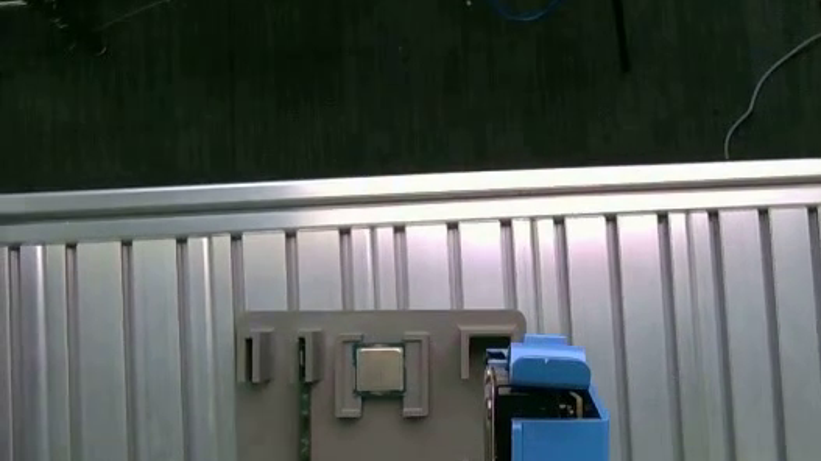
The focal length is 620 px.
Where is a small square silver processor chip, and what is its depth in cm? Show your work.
Pixel: (379, 362)
Edges: (355, 369), (404, 369)
Apparent size = 404 - 355 = 49 px
Real size ≈ 3.3 cm
Depth = focal length × real size / apparent size = 620 × 3.3 / 49 = 41.8 cm
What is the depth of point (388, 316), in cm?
44.0
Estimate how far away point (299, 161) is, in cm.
125.3
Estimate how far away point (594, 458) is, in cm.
11.9
